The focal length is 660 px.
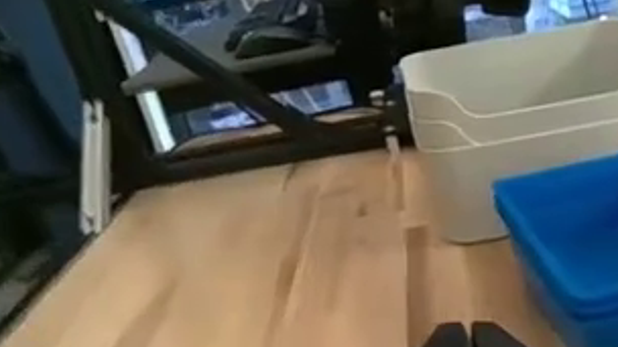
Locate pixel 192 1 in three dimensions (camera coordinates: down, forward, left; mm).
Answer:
(-944, 3866, 622)

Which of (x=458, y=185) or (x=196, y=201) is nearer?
(x=458, y=185)

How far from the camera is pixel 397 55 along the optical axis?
2.463 ft

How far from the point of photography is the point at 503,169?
46.1cm

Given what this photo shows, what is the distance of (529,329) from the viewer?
1.243ft

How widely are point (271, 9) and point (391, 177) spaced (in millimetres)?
795

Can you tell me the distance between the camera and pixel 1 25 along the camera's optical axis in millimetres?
2974

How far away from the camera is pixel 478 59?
1.863ft

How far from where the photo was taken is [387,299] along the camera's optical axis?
451mm

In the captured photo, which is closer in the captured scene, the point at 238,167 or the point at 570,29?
the point at 570,29

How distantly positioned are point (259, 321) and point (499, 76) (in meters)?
0.297

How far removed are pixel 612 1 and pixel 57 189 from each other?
332.9cm

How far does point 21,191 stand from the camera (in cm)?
86.2

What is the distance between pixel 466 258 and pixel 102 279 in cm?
31.7

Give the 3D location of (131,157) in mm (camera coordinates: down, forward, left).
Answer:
(-17, 797, 199)

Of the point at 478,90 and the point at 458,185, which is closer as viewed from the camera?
the point at 458,185

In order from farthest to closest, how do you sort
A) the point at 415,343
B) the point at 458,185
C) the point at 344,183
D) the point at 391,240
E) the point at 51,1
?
the point at 51,1
the point at 344,183
the point at 391,240
the point at 458,185
the point at 415,343

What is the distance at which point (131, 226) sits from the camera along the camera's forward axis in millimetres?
701

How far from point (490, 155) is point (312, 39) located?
67.0 cm

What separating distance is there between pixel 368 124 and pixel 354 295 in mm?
330

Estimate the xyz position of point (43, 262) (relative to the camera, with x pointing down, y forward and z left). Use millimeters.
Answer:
(86, 659, 247)

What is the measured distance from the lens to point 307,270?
0.519 meters

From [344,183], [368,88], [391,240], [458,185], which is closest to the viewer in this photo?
[458,185]
